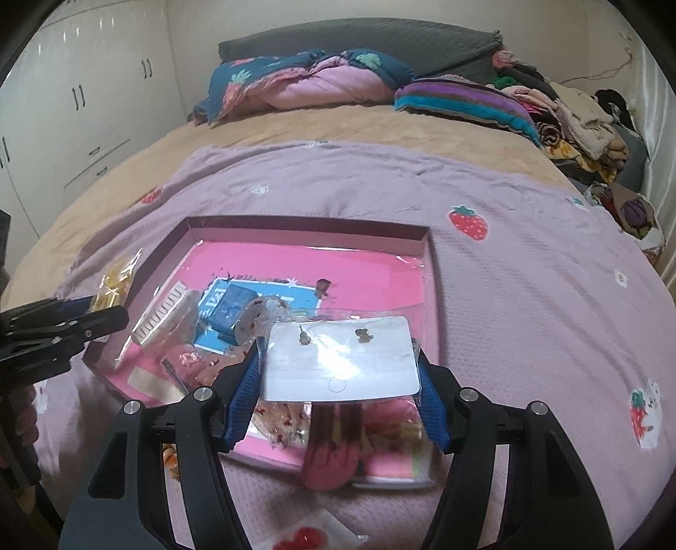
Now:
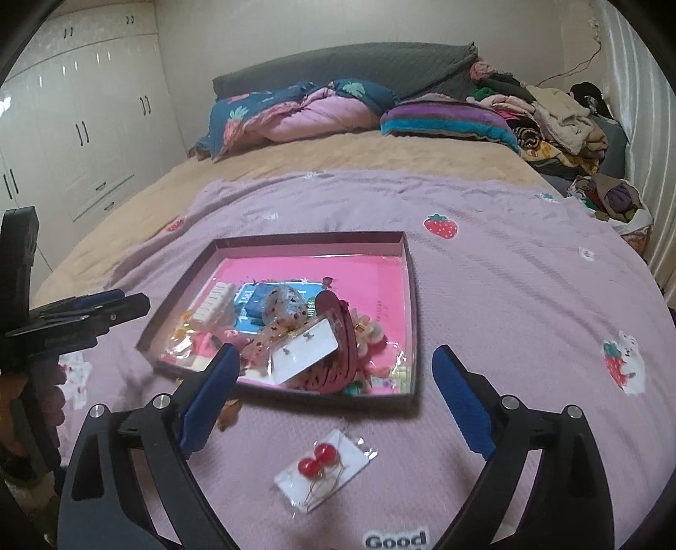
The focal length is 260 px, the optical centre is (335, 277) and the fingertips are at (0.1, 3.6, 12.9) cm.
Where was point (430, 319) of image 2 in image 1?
[457, 349]
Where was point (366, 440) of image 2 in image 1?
[360, 520]
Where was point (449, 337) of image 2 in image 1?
[478, 373]
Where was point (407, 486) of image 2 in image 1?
out of view
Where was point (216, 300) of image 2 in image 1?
[179, 297]
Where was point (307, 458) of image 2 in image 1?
[286, 541]
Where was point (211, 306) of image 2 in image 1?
[173, 304]
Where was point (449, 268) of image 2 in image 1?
[480, 281]
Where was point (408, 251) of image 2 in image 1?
[434, 255]
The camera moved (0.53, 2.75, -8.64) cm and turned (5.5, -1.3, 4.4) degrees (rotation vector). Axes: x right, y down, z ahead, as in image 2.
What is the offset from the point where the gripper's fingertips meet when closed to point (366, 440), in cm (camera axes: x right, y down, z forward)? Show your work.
Same point in image 1: (360, 520)
Lens distortion: too large to triangulate
Depth ~ 18.0 cm
Right of the camera ~ 2.4 cm
Down from the camera ~ 13.1 cm
Offset = (right, down, depth) - fingertips = (2.4, 13.1, 18.0) - (0.1, 3.6, 12.9) = (2.3, 9.5, 5.1) cm
Between the fingers? no
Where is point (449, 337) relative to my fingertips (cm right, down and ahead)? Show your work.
Same point in image 1: (478, 373)
Lens distortion: too large to triangulate
Depth ~ 24.2 cm
Right of the camera ~ 11.6 cm
Down from the camera ~ 6.0 cm
Offset = (right, down, depth) - fingertips = (11.6, 6.0, 24.2) - (0.1, 3.6, 12.9) = (11.5, 2.4, 11.3) cm
Between the fingers? no
